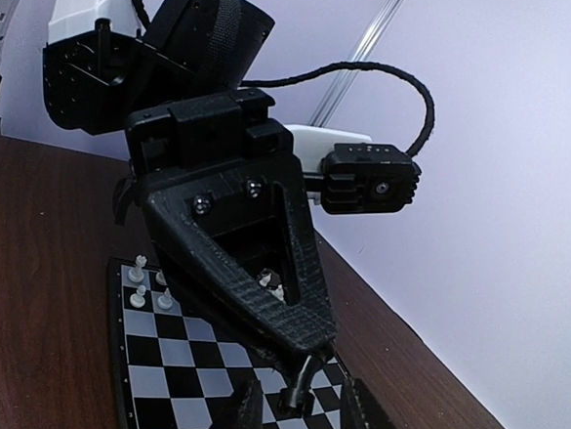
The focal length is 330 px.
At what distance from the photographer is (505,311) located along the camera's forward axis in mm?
511

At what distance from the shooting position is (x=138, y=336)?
271mm

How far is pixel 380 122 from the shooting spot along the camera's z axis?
760 millimetres

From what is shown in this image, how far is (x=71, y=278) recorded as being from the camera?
29.4cm

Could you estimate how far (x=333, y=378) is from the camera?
35.5 centimetres

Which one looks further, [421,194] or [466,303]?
[421,194]

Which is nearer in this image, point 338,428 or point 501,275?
point 338,428

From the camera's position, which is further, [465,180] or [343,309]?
[465,180]

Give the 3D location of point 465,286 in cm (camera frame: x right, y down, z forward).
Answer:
(35.2, 14.2, 57.4)

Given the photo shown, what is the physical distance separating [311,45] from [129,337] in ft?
2.361

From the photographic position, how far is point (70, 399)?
0.193 metres

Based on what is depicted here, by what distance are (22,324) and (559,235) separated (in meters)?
0.773

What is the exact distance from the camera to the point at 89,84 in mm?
175

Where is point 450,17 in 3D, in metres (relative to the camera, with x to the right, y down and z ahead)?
(0.405, -0.492, 0.651)

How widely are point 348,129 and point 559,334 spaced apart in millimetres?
675

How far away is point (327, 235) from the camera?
821mm

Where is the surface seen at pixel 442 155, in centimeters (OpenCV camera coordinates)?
(33.4, -12.6, 64.4)

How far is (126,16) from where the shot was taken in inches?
7.43

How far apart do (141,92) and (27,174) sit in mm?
335

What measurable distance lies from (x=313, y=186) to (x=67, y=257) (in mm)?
300

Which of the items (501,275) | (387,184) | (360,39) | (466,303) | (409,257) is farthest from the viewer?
(360,39)

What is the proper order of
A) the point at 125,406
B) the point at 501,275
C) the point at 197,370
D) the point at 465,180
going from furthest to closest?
1. the point at 465,180
2. the point at 501,275
3. the point at 197,370
4. the point at 125,406

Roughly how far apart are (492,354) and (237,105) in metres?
0.643
